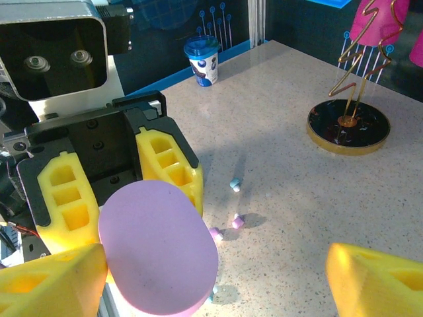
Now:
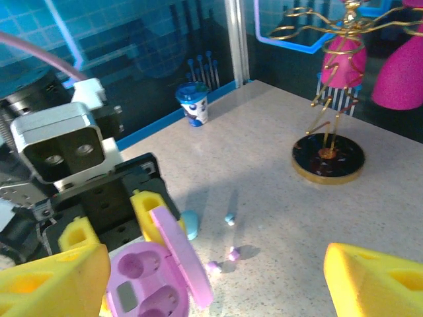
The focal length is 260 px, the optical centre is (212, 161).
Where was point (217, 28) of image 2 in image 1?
out of view
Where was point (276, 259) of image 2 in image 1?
[283, 230]
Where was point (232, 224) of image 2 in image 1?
[238, 190]
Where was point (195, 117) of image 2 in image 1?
[203, 75]
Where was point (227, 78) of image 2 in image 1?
[241, 37]
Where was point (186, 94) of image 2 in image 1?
[195, 49]
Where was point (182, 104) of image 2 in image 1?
[190, 59]
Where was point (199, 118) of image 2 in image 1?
[208, 77]
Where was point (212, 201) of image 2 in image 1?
[217, 165]
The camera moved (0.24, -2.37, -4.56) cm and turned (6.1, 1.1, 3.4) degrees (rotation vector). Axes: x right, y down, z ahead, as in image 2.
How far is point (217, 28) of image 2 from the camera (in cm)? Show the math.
Match in image 1: out of view, so can't triangulate
Estimated depth: about 84.3 cm
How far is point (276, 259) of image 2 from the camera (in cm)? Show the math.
Match in image 1: (283, 230)
Lens distortion: small
Corrected for the turn = (283, 230) rotated by (-6.1, -1.1, -3.4) degrees = (285, 256)
Disparity in x = 285 - 276 = 9 px, too small to triangulate
Estimated depth: about 44.7 cm
